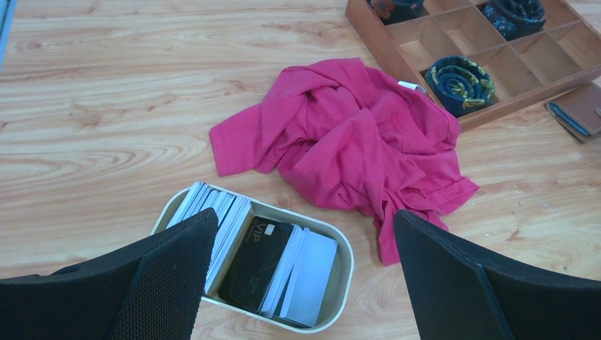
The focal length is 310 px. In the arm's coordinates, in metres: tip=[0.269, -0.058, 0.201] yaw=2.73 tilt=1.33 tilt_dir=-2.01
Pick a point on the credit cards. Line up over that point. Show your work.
Credit cards: pixel (266, 260)
Where the gripper would land: (288, 265)
Error right in the image ≈ -0.022 m
Error up in the image ≈ 0.005 m
Image right, in the arm's axes = (cos(yaw), sin(yaw)) = (cos(2.73), sin(2.73)) = (-0.916, 0.400)
Image up, in the arm's axes = (-sin(yaw), cos(yaw)) = (-0.400, -0.916)
Move = error right × image right + error up × image up = -0.022 × (-0.916, 0.400) + 0.005 × (-0.400, -0.916) = (0.018, -0.013) m
Target = tip + move = (0.269, -0.058) + (0.018, -0.013) = (0.287, -0.071) m
Length of the move = √(0.018² + (-0.013)²) = 0.022 m
Lined up already (within 0.02 m)? 0.022 ≥ 0.02, so no
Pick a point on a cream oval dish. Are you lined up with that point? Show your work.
Cream oval dish: pixel (345, 265)
Where the gripper would land: (288, 265)
Error right in the image ≈ 0.057 m
Error up in the image ≈ 0.003 m
Image right, in the arm's axes = (cos(yaw), sin(yaw)) = (cos(2.73), sin(2.73)) = (-0.916, 0.400)
Image up, in the arm's axes = (-sin(yaw), cos(yaw)) = (-0.400, -0.916)
Move = error right × image right + error up × image up = 0.057 × (-0.916, 0.400) + 0.003 × (-0.400, -0.916) = (-0.053, 0.020) m
Target = tip + move = (0.269, -0.058) + (-0.053, 0.020) = (0.216, -0.038) m
Length of the move = √((-0.053)² + 0.020²) = 0.057 m
Lined up (within 0.02 m)? 0.057 ≥ 0.02, so no
